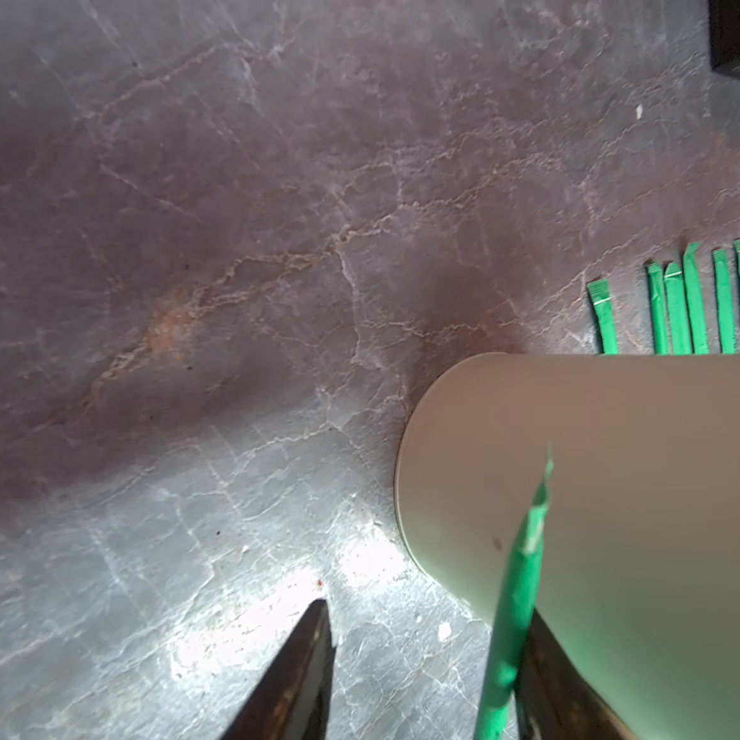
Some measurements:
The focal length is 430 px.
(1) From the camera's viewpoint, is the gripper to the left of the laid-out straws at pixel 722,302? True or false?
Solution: true
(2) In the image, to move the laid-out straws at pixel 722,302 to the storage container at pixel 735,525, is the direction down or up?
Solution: down
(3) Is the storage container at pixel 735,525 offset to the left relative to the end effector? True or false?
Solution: false
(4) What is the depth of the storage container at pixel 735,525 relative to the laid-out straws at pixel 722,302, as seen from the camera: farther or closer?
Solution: closer
